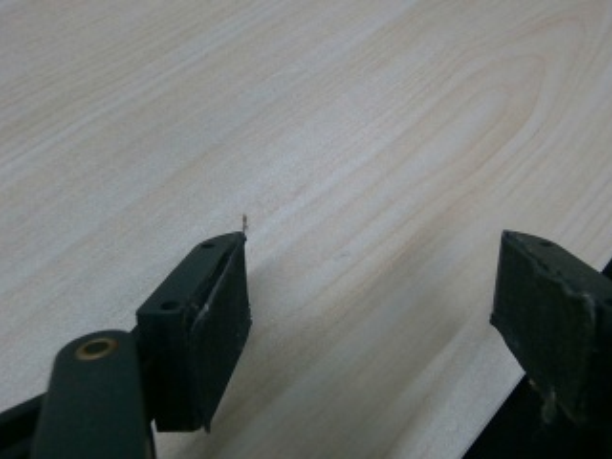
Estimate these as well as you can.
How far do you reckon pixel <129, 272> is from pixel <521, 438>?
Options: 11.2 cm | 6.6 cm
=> 11.2 cm
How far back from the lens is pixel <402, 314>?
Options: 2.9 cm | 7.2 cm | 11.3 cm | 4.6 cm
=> 11.3 cm
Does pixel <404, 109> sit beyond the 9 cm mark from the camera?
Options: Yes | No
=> Yes
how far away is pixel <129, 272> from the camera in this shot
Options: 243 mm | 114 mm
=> 114 mm
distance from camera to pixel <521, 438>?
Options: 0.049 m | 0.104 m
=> 0.104 m
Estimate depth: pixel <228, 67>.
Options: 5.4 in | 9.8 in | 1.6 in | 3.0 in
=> 5.4 in
